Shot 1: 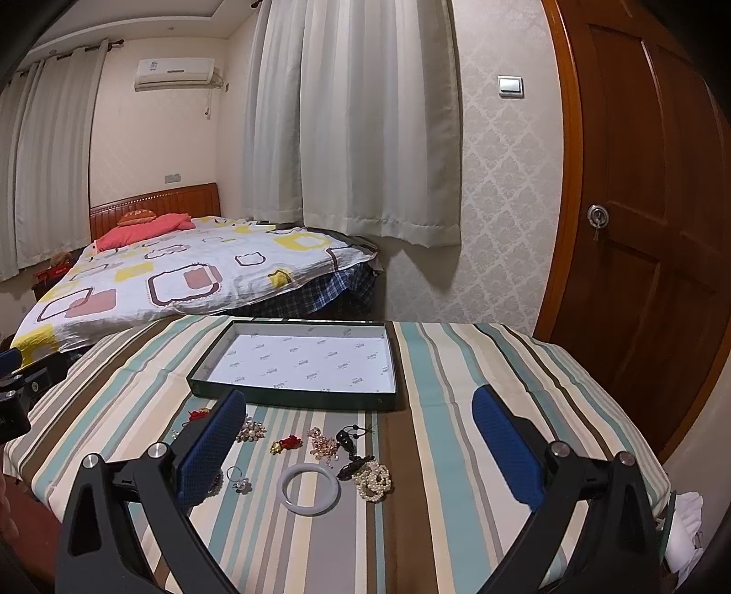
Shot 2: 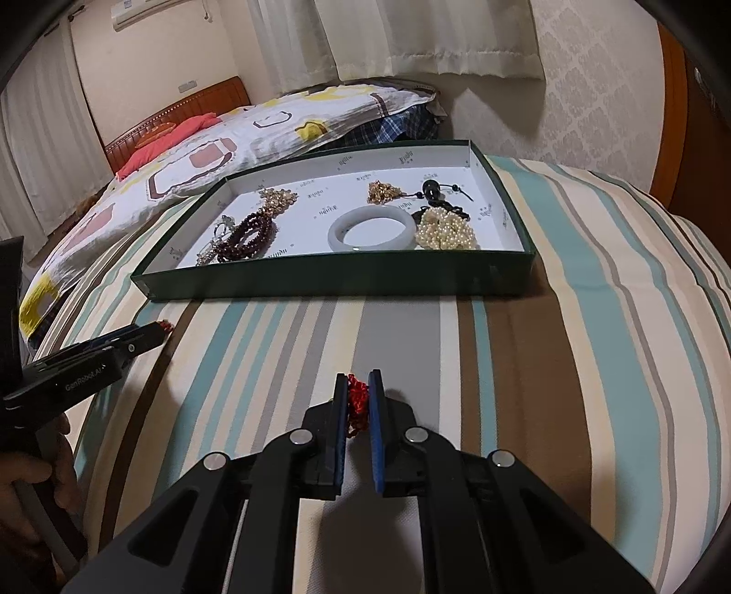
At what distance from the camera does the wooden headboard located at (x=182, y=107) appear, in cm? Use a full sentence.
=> The estimated depth of the wooden headboard located at (x=182, y=107) from the camera is 158.6 centimeters.
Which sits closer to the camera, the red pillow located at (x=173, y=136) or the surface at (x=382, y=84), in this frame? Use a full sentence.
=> Of the red pillow located at (x=173, y=136) and the surface at (x=382, y=84), the lower depth value goes to the surface at (x=382, y=84).
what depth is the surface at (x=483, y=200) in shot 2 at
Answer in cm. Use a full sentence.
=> The depth of the surface at (x=483, y=200) in shot 2 is 22.7 centimeters.
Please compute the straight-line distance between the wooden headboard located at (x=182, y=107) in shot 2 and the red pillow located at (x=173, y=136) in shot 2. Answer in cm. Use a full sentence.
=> Between the wooden headboard located at (x=182, y=107) in shot 2 and the red pillow located at (x=173, y=136) in shot 2, the distance is 58.3 centimeters.
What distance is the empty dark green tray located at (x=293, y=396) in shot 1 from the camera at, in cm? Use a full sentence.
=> In camera coordinates, the empty dark green tray located at (x=293, y=396) in shot 1 has a depth of 38.2 centimeters.
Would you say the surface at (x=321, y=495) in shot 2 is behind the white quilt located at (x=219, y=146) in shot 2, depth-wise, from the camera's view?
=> no
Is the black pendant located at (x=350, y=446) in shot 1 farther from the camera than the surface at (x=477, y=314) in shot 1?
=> no
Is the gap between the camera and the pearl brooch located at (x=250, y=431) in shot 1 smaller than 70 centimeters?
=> yes
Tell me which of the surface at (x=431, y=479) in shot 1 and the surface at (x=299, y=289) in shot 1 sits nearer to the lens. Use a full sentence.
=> Of the surface at (x=299, y=289) in shot 1 and the surface at (x=431, y=479) in shot 1, the one nearer the lens is the surface at (x=431, y=479) in shot 1.
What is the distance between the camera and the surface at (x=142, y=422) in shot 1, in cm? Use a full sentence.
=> The distance from the camera to the surface at (x=142, y=422) in shot 1 is 31.7 centimeters.
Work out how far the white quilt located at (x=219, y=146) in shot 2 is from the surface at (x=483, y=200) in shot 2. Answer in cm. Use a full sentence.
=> The white quilt located at (x=219, y=146) in shot 2 and the surface at (x=483, y=200) in shot 2 are 72.5 centimeters apart.
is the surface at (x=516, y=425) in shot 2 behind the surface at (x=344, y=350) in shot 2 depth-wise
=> no
